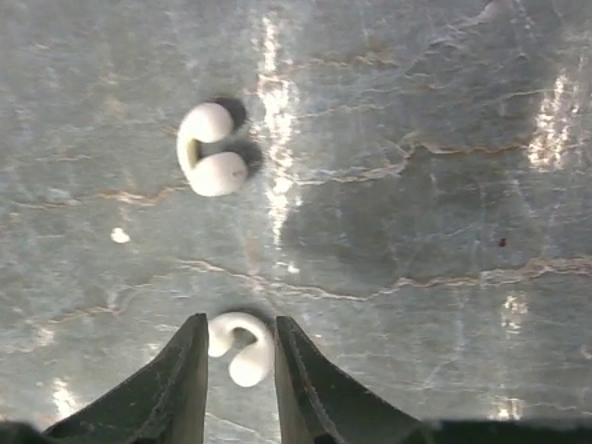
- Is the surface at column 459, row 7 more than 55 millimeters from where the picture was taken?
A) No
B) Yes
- B
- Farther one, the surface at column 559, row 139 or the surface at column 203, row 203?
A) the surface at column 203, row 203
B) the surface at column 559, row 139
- A
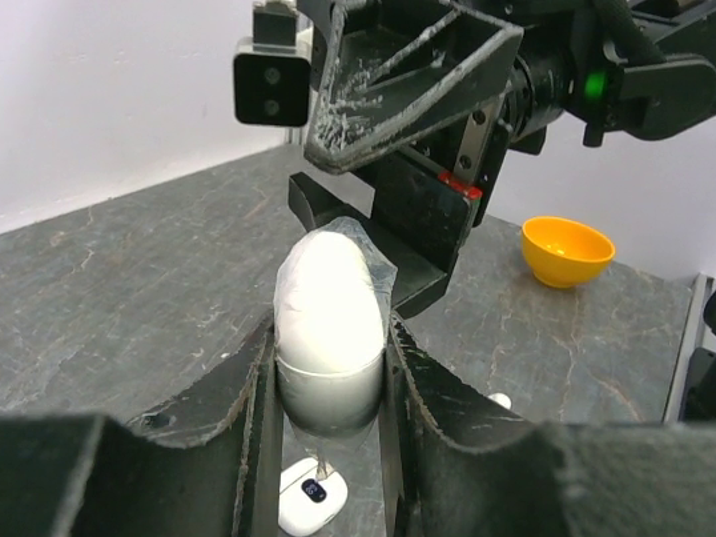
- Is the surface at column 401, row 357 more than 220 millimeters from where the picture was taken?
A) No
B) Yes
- A
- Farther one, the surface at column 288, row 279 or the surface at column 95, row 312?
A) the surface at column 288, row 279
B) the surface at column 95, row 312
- B
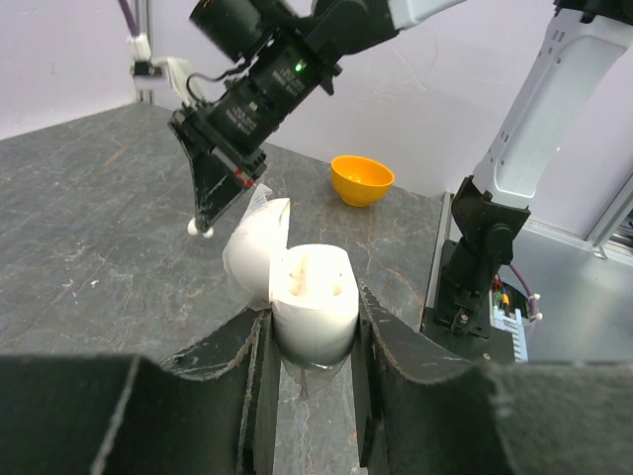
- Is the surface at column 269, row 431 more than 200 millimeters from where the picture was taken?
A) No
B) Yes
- A
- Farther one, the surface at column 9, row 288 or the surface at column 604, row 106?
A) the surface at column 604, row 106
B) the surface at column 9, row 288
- A
